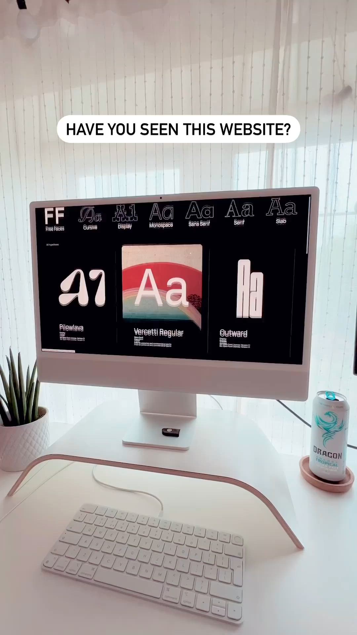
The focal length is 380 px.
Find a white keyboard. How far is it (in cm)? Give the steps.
Position in the image: (152, 559)
Edges: (59, 538), (242, 582)
Size in the image = √((242 − 59)² + (582 − 538)²) = 188 px
True size ≈ 26.9 cm
Depth = focal length × true size / size in the image = 380 × 26.9 / 188 = 54.4 cm
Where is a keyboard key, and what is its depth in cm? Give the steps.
Position in the image: (129, 582)
Edges: (95, 573), (161, 591)
Size in the image = √((161 − 95)² + (591 − 573)²) = 68 px
True size ≈ 9.2 cm
Depth = focal length × true size / size in the image = 380 × 9.2 / 68 = 51.4 cm
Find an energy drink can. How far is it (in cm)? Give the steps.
Position in the image: (329, 436)
Edges: (328, 480), (330, 390)
Size in the image = √((330 − 328)² + (480 − 390)²) = 90 px
True size ≈ 16.5 cm
Depth = focal length × true size / size in the image = 380 × 16.5 / 90 = 69.7 cm
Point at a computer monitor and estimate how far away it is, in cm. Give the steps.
Position in the image: (177, 296)
Edges: (35, 299), (312, 294)
Size in the image = √((312 − 35)² + (299 − 294)²) = 277 px
True size ≈ 47.2 cm
Depth = focal length × true size / size in the image = 380 × 47.2 / 277 = 64.8 cm
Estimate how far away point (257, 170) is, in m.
0.84
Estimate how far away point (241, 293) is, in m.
0.63
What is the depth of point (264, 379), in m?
0.63
